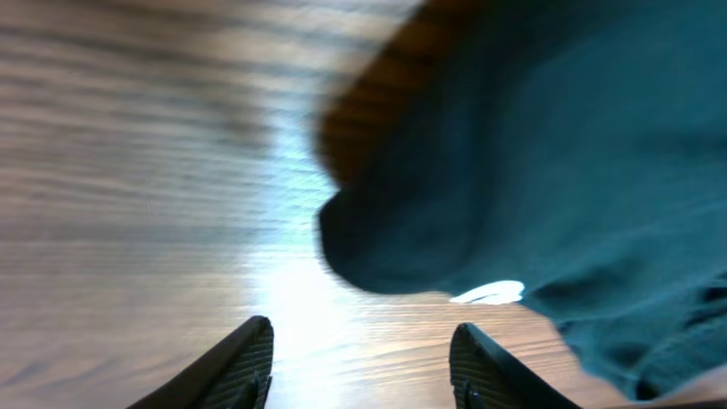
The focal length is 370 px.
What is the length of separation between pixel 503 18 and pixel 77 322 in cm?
18.7

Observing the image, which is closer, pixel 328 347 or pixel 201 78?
pixel 201 78

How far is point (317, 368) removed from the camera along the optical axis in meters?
0.21

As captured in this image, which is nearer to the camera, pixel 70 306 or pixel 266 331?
pixel 266 331

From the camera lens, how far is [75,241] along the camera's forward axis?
12.0cm

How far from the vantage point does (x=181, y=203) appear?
0.12 metres

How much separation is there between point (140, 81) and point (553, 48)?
96 millimetres

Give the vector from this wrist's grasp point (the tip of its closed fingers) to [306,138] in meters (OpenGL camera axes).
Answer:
(-0.016, 0.053, -0.011)

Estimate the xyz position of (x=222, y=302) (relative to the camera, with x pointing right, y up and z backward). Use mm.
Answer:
(-60, -41, -156)

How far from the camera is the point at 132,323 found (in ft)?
0.51

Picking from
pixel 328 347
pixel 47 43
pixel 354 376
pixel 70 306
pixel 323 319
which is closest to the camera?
pixel 47 43

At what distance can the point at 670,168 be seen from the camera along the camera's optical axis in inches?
3.83

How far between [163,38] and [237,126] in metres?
0.03

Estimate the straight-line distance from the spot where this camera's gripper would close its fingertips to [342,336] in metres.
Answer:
0.10

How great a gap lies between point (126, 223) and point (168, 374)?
0.376 ft

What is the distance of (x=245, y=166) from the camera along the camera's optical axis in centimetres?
11.0

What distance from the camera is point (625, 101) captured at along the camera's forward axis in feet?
0.29

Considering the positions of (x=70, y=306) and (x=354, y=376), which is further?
(x=354, y=376)

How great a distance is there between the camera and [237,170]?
0.11m

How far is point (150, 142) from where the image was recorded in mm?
100

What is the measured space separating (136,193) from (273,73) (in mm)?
58

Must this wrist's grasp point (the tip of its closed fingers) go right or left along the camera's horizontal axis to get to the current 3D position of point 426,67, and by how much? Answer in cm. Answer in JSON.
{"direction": "right", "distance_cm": 1.7}

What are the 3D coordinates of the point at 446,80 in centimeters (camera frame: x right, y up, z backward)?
(2.1, 3.2, -9.3)

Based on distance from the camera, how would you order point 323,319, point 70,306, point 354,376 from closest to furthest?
point 70,306 < point 323,319 < point 354,376

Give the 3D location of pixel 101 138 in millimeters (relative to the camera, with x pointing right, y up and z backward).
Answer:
(-70, 18, -97)

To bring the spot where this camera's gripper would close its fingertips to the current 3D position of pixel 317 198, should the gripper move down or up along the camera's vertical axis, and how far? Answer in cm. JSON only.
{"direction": "up", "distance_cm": 3.6}

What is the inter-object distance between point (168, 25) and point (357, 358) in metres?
0.19
